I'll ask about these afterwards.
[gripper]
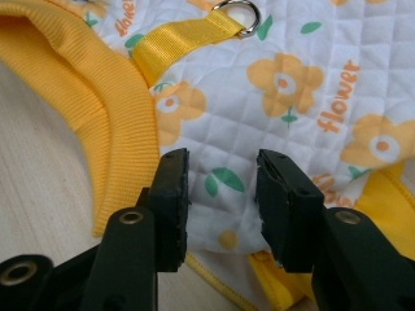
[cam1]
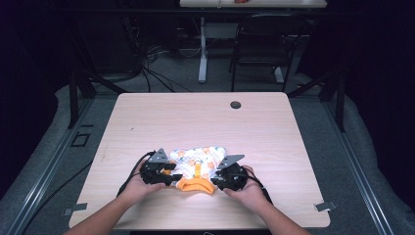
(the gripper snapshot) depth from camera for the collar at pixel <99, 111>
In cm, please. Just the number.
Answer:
10.8
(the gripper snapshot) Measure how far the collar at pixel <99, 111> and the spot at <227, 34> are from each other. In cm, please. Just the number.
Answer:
5.8
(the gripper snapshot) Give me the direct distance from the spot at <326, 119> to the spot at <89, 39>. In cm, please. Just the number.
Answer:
10.3
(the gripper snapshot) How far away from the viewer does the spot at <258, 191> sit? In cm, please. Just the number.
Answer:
9.0
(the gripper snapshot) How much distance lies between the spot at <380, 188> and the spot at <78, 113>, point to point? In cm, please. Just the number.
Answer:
12.0
